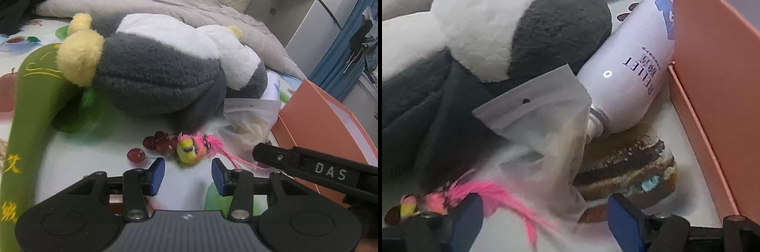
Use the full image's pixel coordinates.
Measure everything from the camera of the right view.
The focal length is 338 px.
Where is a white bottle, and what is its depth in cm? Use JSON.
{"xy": [634, 66], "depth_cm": 22.9}
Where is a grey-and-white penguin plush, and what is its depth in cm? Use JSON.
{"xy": [430, 84], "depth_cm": 22.5}
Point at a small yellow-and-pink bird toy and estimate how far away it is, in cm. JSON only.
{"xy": [435, 202], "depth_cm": 21.4}
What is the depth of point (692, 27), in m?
0.188
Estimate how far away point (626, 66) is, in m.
0.229
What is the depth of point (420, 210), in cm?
20.9
